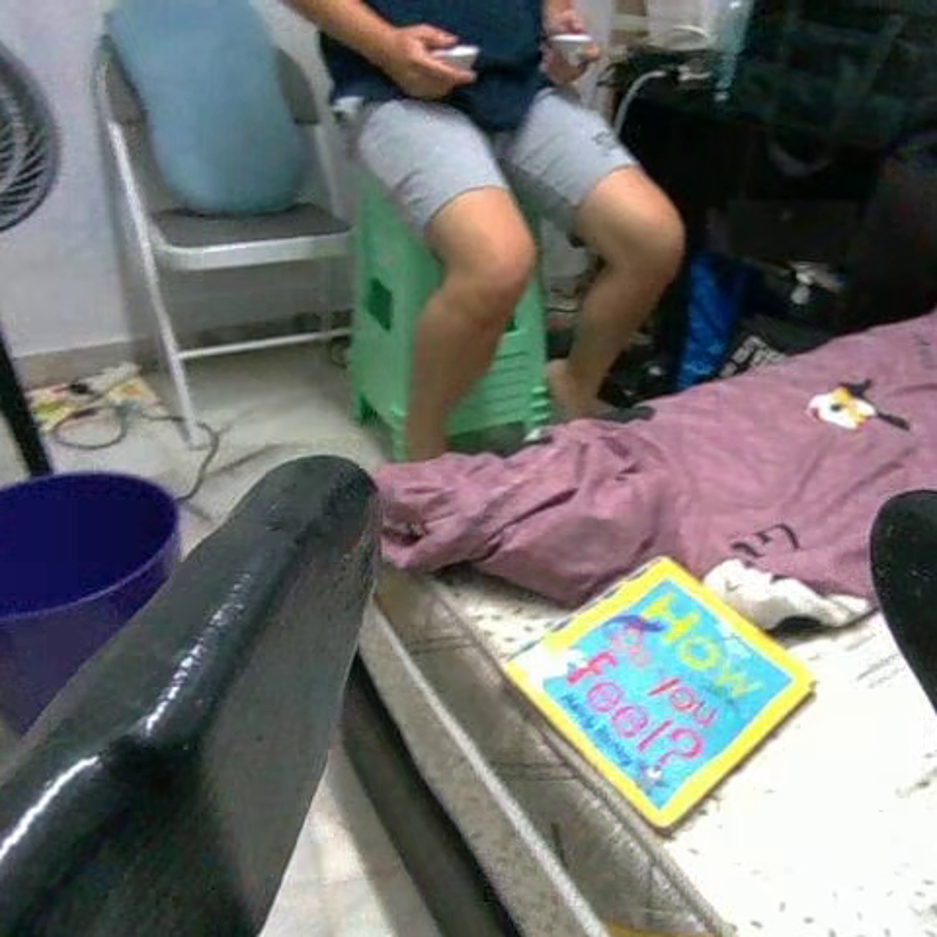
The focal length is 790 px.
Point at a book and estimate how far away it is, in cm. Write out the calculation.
Location: (658, 682)
Endpoints: (588, 605), (741, 759)
Size in pixels = sqrt((741 - 588)**2 + (759 - 605)**2) = 217 px
Actual size ~ 16.5 cm
Distance = focal length * actual size / size in pixels = 790 * 16.5 / 217 = 60.1 cm
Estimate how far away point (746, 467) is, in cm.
85.5
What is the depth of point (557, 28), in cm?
123.8
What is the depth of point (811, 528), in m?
0.757
